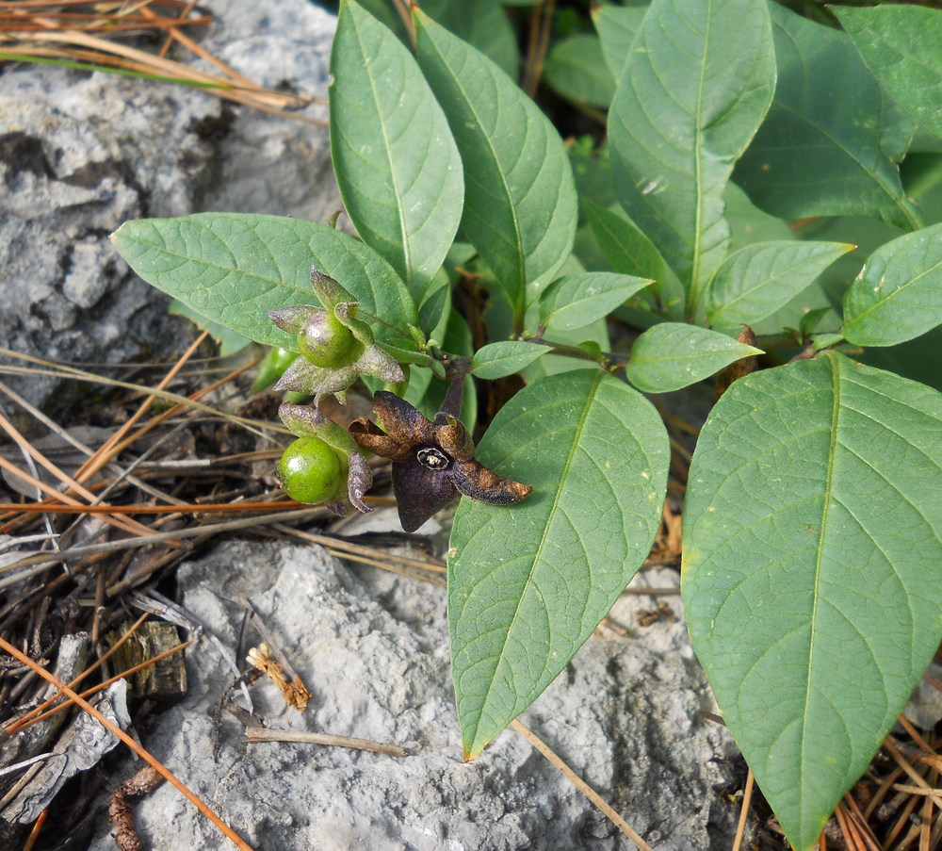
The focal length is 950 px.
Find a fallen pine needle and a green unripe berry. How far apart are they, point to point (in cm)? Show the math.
Fallen pine needle: pixel (320, 740), depth ≈ 19.4 cm
Green unripe berry: pixel (310, 470), depth ≈ 18.8 cm
Gap across the image ≈ 5.5 cm
Depth gap = 19.4 - 18.8 = 0.6 cm
Distance = √(gap across the image² + depth gap²) = √(5.5² + 0.6²) = 5.5 cm
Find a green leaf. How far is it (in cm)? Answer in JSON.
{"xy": [550, 540], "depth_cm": 18.8}
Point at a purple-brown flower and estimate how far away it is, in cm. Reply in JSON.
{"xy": [429, 460], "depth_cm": 19.2}
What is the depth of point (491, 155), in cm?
22.6
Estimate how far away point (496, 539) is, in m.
0.188
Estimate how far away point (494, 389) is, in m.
0.263
